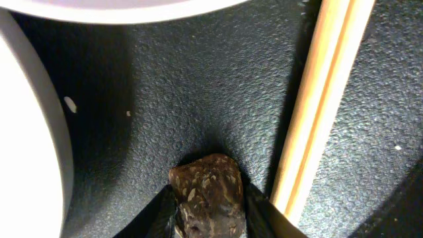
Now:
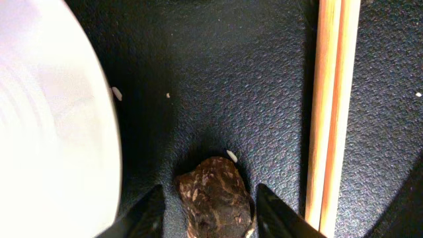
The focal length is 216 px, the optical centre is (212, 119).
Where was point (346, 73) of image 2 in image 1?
[326, 120]
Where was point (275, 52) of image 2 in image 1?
[254, 83]
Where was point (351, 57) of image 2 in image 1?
[336, 104]
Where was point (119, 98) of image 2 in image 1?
[73, 110]
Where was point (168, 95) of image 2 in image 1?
[128, 113]
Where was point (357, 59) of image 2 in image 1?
[343, 102]
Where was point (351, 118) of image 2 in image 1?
[323, 161]
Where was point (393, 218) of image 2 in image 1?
out of view
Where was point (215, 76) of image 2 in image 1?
[183, 100]
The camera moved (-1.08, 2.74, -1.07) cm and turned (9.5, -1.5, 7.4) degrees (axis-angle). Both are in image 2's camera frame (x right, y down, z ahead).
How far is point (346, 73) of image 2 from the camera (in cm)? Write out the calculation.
Match in image 1: (326, 120)
Lens distortion: small
Corrected for the turn = (326, 120) rotated by (-9.5, 1.5, -7.4) degrees = (336, 141)
Parallax in y = 141 - 73 = 68 px
Pixels from centre = 141 - 119 = 22 px
Depth = (focal length × move down - pixels from centre × move ahead) / parallax = (216 × 2.74 - 22 × (-1.07)) / 68 = (591.84 - (-23.54)) / 68 = 615.38 / 68 = 9.0 cm
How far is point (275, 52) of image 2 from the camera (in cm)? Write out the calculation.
Match in image 1: (254, 83)
Lens distortion: small
Corrected for the turn = (254, 83) rotated by (-9.5, 1.5, -7.4) degrees = (257, 114)
Parallax in y = 114 - 52 = 62 px
Pixels from centre = 114 - 119 = -5 px
Depth = (focal length × move down - pixels from centre × move ahead) / parallax = (216 × 2.74 - (-5) × (-1.07)) / 62 = (591.84 - 5.35) / 62 = 586.49 / 62 = 9.5 cm
